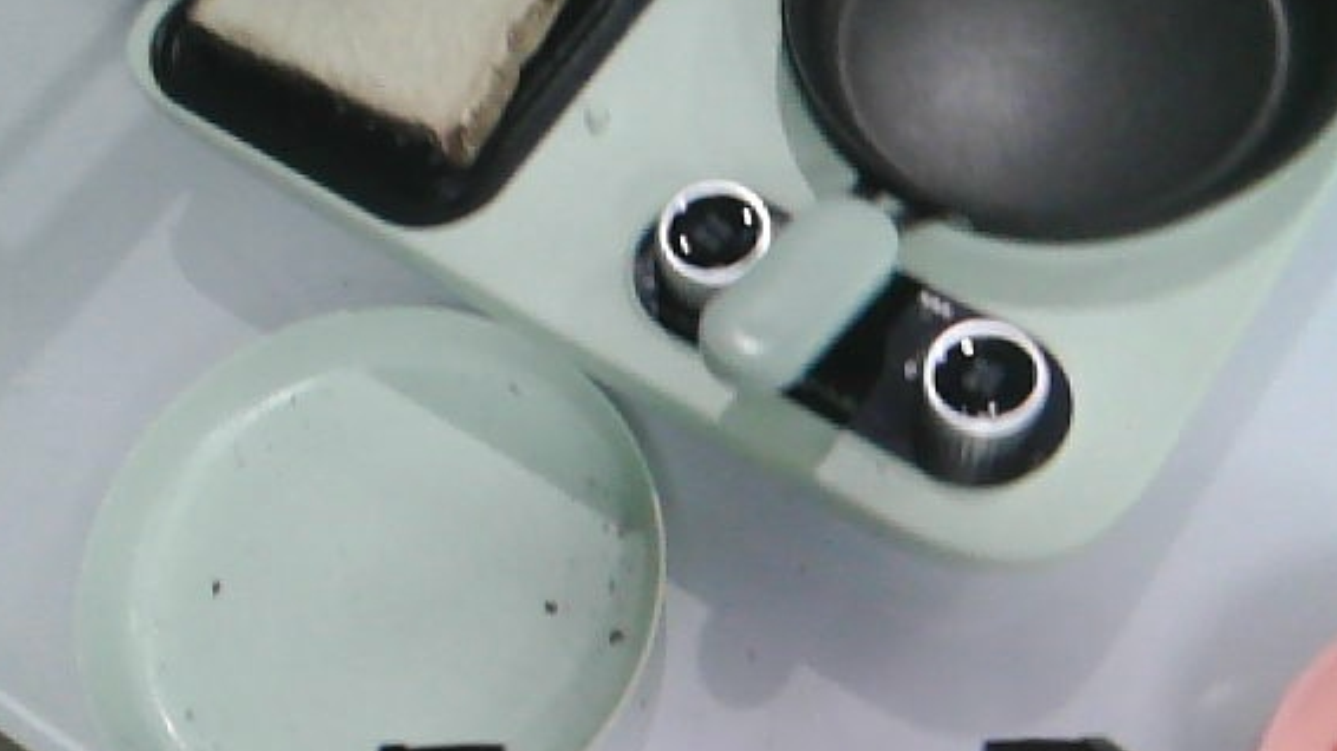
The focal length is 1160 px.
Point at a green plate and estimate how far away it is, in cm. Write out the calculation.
Location: (386, 532)
Edges: (79, 646), (654, 500)
Apparent size = √((654 - 79)² + (646 - 500)²) = 593 px
Physical size ≈ 18.6 cm
Distance = focal length · physical size / apparent size = 1160 · 18.6 / 593 = 36.4 cm
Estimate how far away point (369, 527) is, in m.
0.385
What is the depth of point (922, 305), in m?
0.326
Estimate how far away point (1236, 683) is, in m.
0.353
